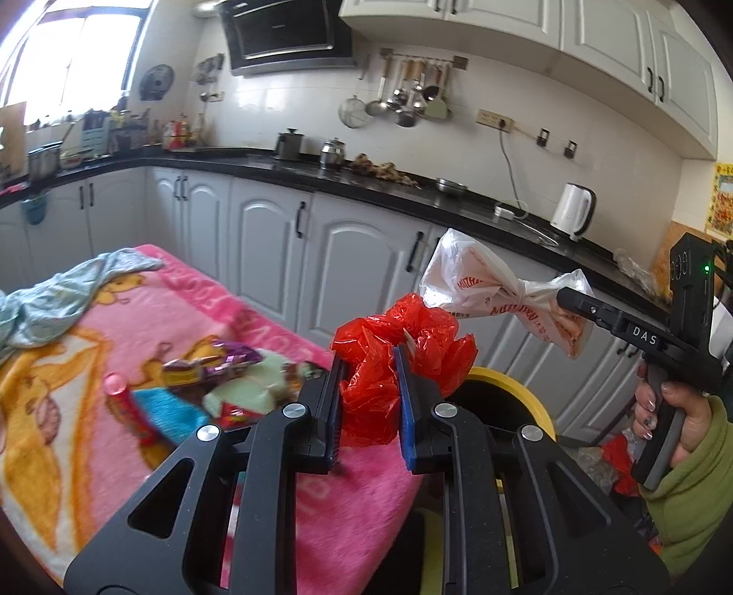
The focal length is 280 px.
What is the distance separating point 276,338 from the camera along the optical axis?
42.2 centimetres

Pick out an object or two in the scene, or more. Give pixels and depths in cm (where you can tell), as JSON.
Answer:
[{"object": "white bag", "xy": [481, 284], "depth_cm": 20.9}, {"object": "crumpled red plastic bag", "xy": [433, 348], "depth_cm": 13.4}, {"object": "yellow-rimmed bin", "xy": [518, 389], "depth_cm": 49.0}, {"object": "pink cartoon blanket", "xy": [115, 321]}, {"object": "white kettle", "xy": [572, 211], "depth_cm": 87.1}, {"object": "pink tube", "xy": [124, 403]}]

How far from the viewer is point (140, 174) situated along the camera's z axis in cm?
115.6

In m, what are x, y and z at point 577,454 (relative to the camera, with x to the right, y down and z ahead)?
(0.835, 0.646, 0.738)

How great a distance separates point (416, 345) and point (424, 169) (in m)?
1.263

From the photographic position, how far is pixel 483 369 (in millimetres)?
526

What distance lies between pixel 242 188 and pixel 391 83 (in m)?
0.874

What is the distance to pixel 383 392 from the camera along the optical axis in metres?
0.101

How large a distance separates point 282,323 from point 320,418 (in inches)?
44.41

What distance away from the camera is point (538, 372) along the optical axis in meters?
0.797

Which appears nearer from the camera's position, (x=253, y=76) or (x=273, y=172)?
(x=273, y=172)

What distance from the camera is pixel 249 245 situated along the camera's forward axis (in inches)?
41.67

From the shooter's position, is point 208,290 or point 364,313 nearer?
point 208,290

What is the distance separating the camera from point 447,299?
0.717ft

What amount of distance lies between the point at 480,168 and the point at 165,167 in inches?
62.64

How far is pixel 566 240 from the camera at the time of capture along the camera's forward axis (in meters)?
0.898

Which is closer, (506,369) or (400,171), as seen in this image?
(506,369)

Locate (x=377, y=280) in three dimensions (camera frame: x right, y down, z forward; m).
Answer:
(0.036, -0.035, 0.902)
